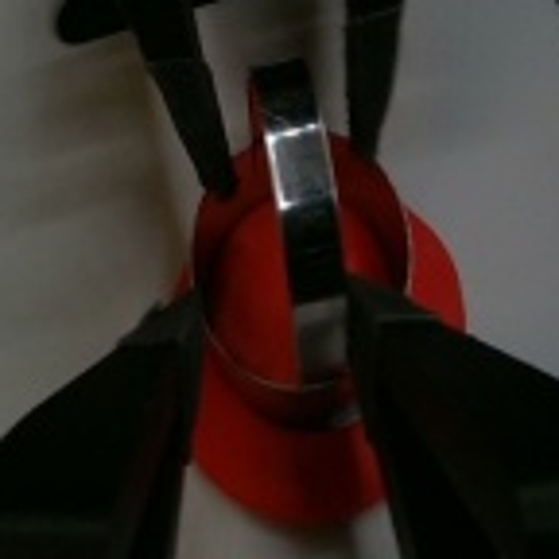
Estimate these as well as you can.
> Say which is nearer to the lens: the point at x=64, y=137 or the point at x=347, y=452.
point at x=347, y=452
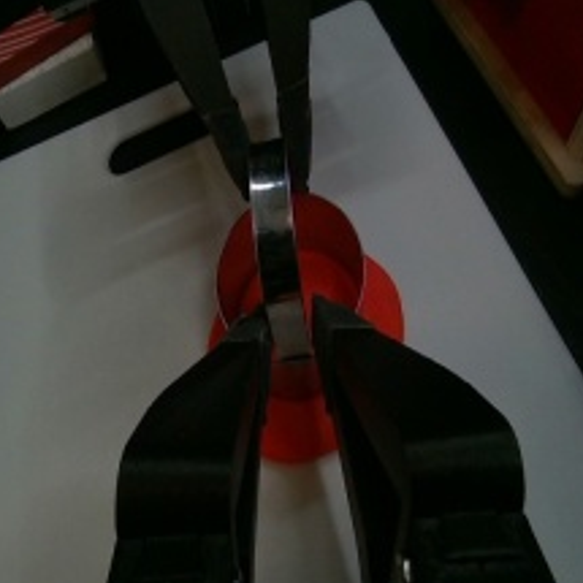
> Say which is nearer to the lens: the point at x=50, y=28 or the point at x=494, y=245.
point at x=494, y=245
